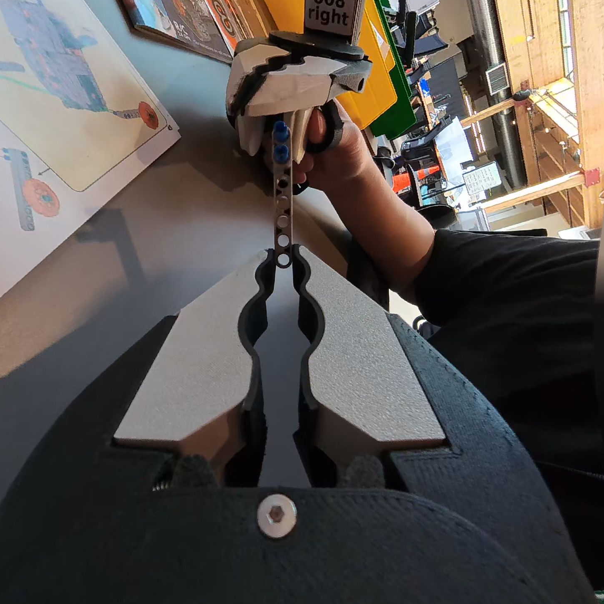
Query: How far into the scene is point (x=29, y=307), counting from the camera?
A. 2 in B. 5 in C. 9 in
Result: B.
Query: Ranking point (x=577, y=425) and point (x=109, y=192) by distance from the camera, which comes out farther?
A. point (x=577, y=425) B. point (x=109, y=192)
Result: A.
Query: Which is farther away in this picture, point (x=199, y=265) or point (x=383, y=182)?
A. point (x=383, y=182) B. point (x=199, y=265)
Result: A.
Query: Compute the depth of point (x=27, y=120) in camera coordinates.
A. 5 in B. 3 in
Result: A.
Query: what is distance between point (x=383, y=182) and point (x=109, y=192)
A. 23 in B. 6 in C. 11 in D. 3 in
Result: C.
